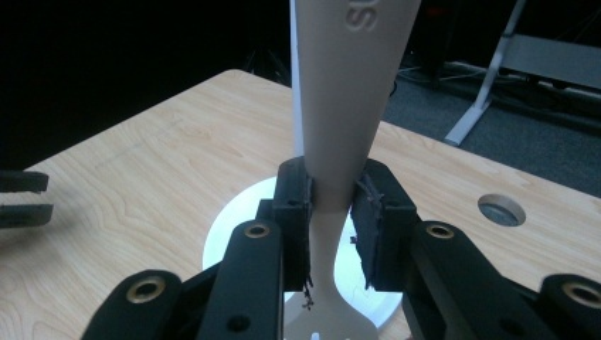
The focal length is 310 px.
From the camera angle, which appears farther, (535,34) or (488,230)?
(535,34)

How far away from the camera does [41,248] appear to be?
34.0 centimetres

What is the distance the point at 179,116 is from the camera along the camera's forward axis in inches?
21.01

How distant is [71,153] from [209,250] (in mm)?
313

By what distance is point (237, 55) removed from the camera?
5.627 feet

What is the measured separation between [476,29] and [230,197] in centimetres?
190.0

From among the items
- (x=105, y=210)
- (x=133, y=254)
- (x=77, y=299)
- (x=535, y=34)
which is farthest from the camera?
(x=535, y=34)

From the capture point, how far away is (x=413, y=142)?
45.2cm

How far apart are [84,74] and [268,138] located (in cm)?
113.2

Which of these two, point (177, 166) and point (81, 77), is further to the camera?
point (81, 77)

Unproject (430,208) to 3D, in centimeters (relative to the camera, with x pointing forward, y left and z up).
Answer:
(36.0, -15.2, -4.6)

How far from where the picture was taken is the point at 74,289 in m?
0.302

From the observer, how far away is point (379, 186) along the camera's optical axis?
0.273ft

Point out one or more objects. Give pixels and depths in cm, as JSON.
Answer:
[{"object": "pale flat plastic spatula", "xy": [340, 133], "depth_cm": 7.5}, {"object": "flat beige plastic spatula handle", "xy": [346, 85], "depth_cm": 6.5}]

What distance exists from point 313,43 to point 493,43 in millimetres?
2074

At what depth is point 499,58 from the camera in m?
1.322

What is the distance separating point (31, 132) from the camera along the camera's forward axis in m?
1.167

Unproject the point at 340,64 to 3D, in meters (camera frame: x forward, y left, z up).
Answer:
(0.062, -0.008, 0.021)
